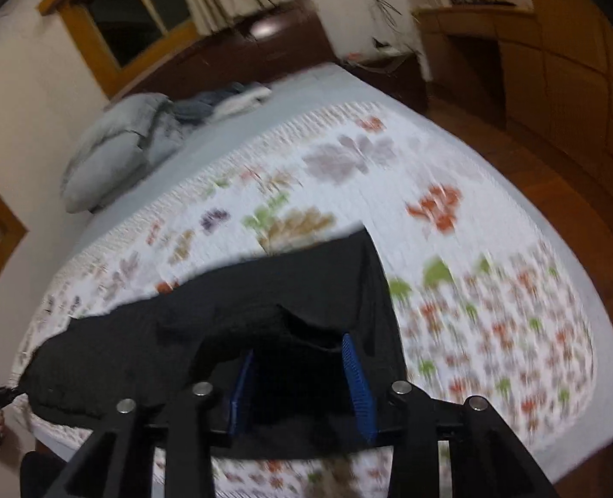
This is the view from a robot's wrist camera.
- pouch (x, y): pouch not found
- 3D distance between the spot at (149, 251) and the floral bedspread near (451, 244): 23.5 inches
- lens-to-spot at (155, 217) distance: 27.2 inches
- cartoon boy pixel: not found
